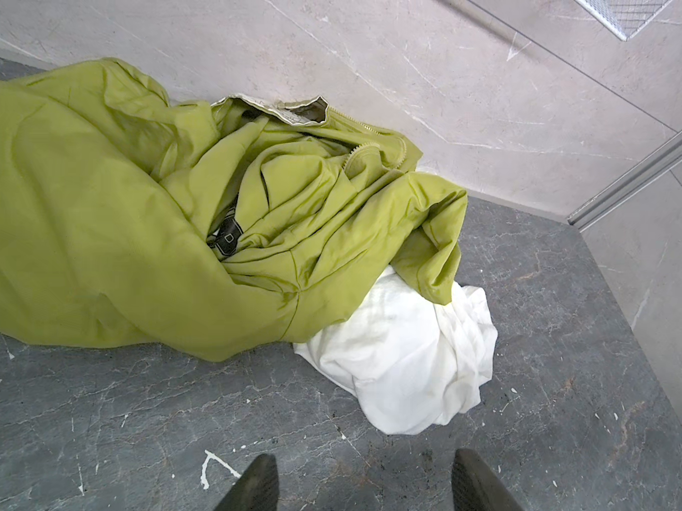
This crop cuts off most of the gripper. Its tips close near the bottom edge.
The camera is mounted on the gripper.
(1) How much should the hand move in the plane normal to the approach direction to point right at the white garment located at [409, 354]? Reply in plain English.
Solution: Aligning the claw with the white garment located at [409, 354] in the gripper frame takes 4.4 cm right and 11.6 cm down.
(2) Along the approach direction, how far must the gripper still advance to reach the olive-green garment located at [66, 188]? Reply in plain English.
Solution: 18.9 cm.
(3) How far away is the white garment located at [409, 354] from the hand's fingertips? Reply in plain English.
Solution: The fingertips are 23.9 cm from the white garment located at [409, 354].
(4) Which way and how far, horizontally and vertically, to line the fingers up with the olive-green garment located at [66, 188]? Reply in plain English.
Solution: 21.7 cm left and 3.8 cm up, then it's aligned.
